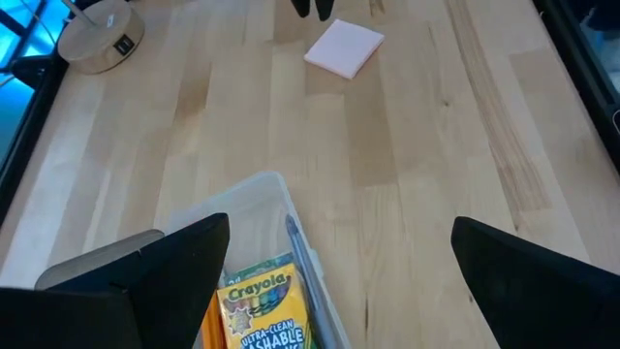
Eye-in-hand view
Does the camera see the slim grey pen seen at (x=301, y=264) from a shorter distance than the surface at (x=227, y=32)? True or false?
true
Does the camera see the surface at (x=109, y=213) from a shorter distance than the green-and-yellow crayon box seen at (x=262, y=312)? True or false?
false
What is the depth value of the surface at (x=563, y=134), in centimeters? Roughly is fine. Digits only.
31
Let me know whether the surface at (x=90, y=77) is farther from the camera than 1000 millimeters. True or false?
false
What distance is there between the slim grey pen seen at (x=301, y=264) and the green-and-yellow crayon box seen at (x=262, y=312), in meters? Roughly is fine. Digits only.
0.06
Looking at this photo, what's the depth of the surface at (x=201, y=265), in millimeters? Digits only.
86
